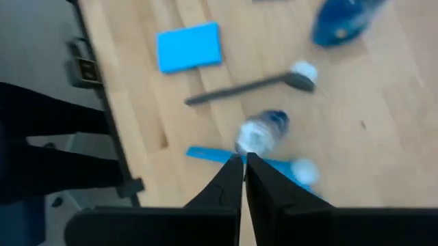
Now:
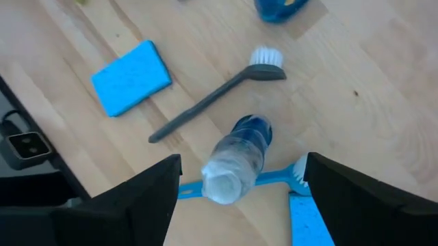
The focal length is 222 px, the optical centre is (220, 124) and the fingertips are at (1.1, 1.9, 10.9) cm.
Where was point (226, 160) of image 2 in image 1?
[260, 126]
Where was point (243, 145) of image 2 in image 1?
[270, 122]
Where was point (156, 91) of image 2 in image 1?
[206, 64]
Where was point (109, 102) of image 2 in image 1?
[165, 59]
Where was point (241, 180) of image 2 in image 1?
[265, 142]
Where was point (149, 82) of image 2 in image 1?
[203, 56]
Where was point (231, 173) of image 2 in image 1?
[262, 135]
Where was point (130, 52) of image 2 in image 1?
[196, 27]
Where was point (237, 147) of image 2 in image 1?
[266, 121]
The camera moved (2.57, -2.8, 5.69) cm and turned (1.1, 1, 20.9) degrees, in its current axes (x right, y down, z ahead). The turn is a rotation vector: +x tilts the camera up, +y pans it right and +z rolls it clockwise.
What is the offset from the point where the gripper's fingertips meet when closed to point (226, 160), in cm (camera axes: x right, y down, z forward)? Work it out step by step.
In image 1: (260, 126)
Lens distortion: small
Corrected for the turn = (260, 126) rotated by (-1.1, -1, -20.9) degrees = (255, 116)
Disparity in y = 116 − 160 = -44 px
Pixels from centre = 116 − 124 = -8 px
Depth = (focal length × move down − pixels from centre × move ahead) / disparity = (222 × (-2.8) − (-8) × 5.69) / (-44) = (-621.6 − (-45.52)) / (-44) = -576.08 / (-44) = 13.1 cm
Right of the camera = (x − centre x) × depth / focal length = (226 − 220) × 13.1 / 222 = 0.4 cm
Down from the camera = (y − centre y) × depth / focal length = (160 − 124) × 13.1 / 222 = 2.1 cm
From the fingertips = (right, down, depth) − fingertips = (0.4, 2.1, 13.1) − (1.1, 1.9, 10.9) = (-0.7, 0.2, 2.2) cm
Between the fingers? no
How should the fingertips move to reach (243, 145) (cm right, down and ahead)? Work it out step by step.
In image 1: (270, 122)
Lens distortion: small
Corrected for the turn = (270, 122) rotated by (-1.1, -1, -20.9) degrees = (263, 109)
Disparity in y = 109 − 145 = -36 px
Pixels from centre = 109 − 124 = -15 px
Depth = (focal length × move down − pixels from centre × move ahead) / disparity = (222 × (-2.8) − (-15) × 5.69) / (-36) = (-621.6 − (-85.35)) / (-36) = -536.25 / (-36) = 14.9 cm
Right of the camera = (x − centre x) × depth / focal length = (243 − 220) × 14.9 / 222 = 1.5 cm
Down from the camera = (y − centre y) × depth / focal length = (145 − 124) × 14.9 / 222 = 1.4 cm
From the fingertips = (right, down, depth) − fingertips = (1.5, 1.4, 14.9) − (1.1, 1.9, 10.9) = (0.4, -0.5, 4.0) cm
Between the fingers? no
